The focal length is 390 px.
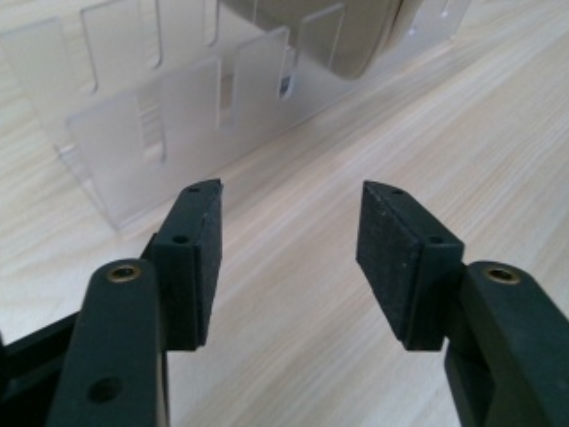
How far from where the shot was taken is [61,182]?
19.7 cm

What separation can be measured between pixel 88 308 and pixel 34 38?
0.156m

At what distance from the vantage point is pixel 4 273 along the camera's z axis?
16.5 cm

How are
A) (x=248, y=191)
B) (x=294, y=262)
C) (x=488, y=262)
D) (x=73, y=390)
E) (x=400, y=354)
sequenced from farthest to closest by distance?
(x=248, y=191)
(x=294, y=262)
(x=400, y=354)
(x=488, y=262)
(x=73, y=390)

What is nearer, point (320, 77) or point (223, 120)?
point (223, 120)

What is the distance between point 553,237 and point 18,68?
0.275 metres

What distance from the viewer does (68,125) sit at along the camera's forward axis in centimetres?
12.6

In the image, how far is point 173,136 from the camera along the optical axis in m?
0.166

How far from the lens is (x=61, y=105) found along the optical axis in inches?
7.62

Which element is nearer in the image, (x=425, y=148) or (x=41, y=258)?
(x=41, y=258)

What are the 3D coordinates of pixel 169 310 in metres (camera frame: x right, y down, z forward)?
(-0.025, 0.021, 0.082)

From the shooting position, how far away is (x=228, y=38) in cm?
23.2

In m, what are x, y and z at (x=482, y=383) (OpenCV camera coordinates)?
(0.036, 0.031, 0.070)

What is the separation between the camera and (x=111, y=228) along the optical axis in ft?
0.604

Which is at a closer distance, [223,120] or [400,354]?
[400,354]

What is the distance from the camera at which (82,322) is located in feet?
0.200

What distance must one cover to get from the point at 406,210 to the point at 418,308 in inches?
0.90

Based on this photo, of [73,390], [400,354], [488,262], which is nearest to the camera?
[73,390]

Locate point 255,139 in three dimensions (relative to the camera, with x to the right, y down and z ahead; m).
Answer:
(-0.017, -0.042, 0.218)

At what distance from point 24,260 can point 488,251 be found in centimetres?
22.3

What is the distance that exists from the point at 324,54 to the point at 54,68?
134 millimetres

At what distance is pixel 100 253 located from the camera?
175mm

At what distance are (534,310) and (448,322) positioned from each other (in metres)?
0.019
